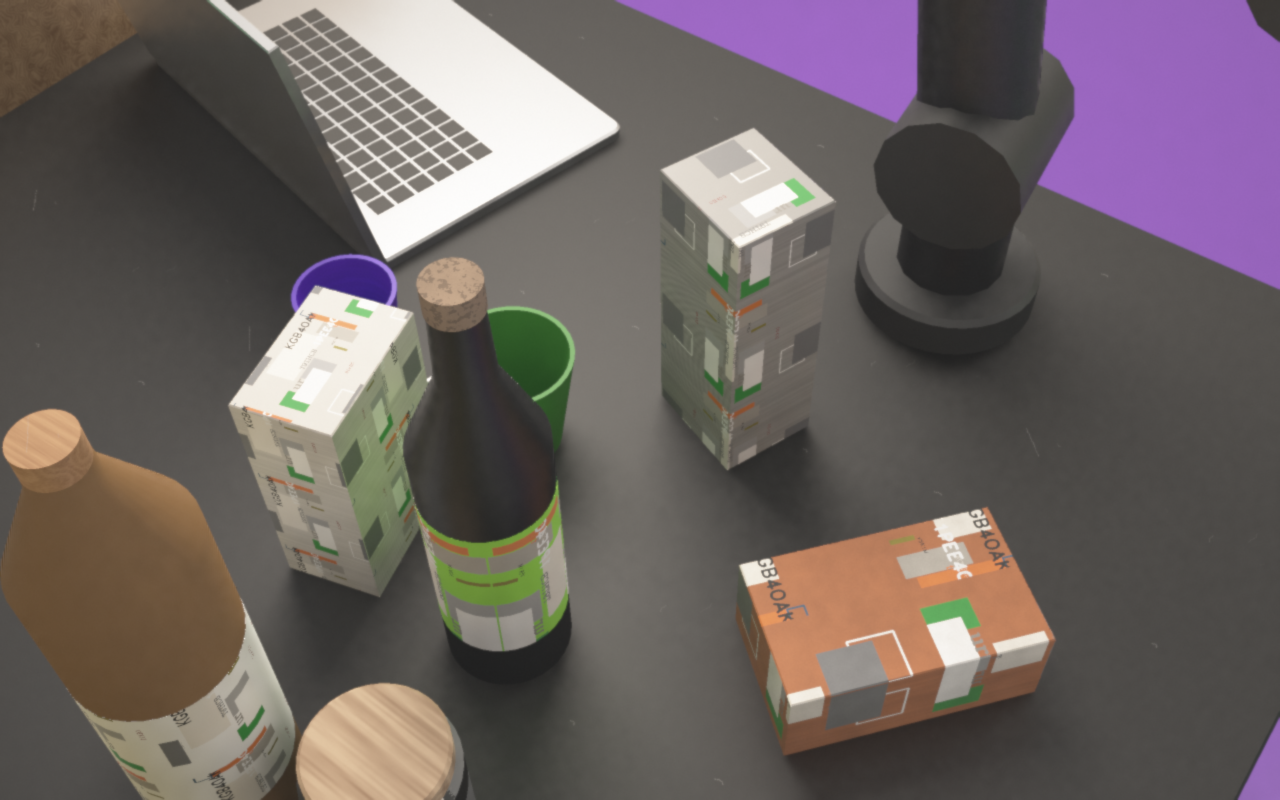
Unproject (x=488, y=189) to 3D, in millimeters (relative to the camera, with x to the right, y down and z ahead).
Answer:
(-118, -164, 1088)

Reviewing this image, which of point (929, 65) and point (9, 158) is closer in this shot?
point (929, 65)

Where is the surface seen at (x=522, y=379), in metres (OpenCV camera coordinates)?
(-0.080, -0.014, 0.949)

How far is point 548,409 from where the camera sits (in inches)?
34.61

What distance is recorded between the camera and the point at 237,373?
0.986m

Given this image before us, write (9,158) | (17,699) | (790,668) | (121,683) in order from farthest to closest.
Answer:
(9,158) > (17,699) > (790,668) > (121,683)

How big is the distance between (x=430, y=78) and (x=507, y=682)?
57.3cm

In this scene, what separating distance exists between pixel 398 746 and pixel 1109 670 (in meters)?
0.419

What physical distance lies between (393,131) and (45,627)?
24.99 inches

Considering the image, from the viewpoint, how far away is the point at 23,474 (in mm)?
547

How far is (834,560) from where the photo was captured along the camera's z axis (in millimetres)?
806

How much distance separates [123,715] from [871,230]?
24.31 inches

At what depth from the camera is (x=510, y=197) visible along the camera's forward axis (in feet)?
3.585

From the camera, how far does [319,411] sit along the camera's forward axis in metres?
0.753

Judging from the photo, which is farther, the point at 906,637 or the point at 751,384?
the point at 751,384

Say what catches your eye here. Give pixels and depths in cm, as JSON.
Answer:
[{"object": "box", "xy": [337, 436], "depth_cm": 74.8}]

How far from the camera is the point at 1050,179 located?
2402 mm

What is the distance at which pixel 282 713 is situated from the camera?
0.739 m
